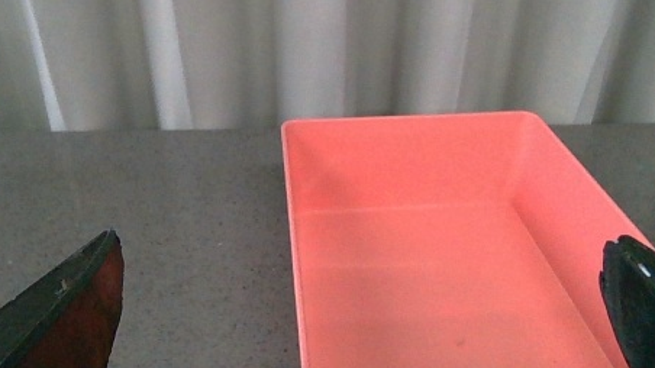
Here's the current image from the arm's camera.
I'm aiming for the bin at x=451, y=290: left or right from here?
right
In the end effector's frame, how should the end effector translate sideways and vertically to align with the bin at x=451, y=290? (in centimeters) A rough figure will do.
right: 12 centimeters, down: 30 centimeters
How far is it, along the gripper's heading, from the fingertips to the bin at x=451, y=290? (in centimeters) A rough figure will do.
28 centimeters
